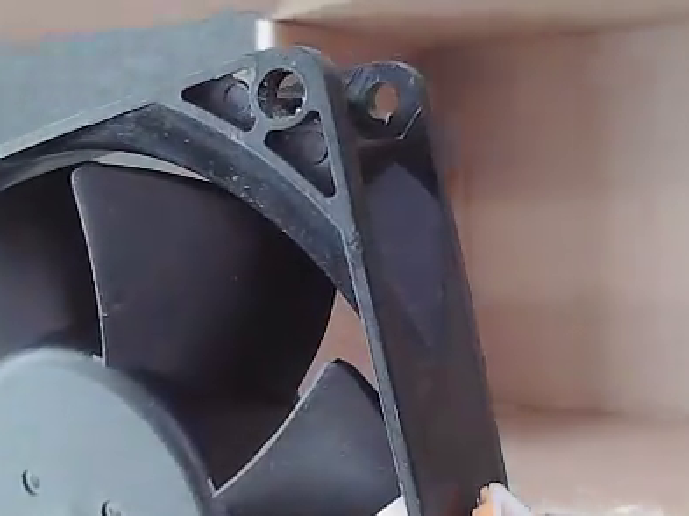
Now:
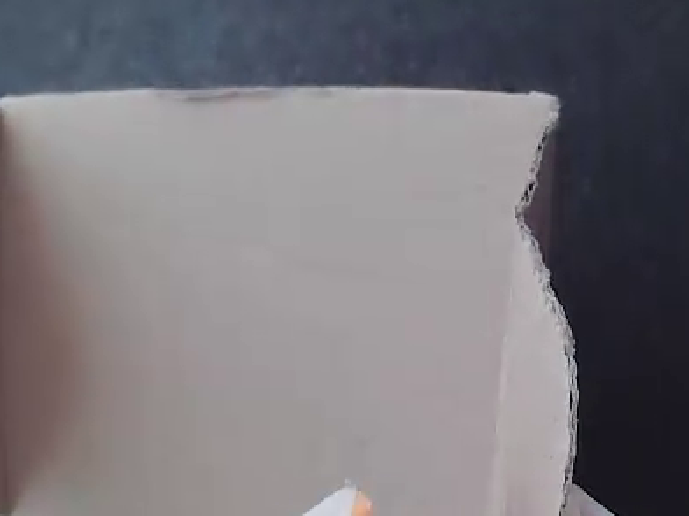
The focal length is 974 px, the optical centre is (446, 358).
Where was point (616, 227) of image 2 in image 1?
out of view
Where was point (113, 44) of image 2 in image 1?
out of view
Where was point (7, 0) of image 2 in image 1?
out of view
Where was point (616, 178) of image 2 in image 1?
out of view
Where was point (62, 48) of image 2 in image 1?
out of view
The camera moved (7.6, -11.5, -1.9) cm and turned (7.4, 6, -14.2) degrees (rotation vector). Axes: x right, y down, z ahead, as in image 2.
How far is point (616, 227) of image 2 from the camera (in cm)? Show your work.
In image 1: out of view, so can't triangulate
Depth by eye ≈ 28.4 cm
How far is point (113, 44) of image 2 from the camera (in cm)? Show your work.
In image 1: out of view, so can't triangulate
Depth by eye ≈ 38.0 cm
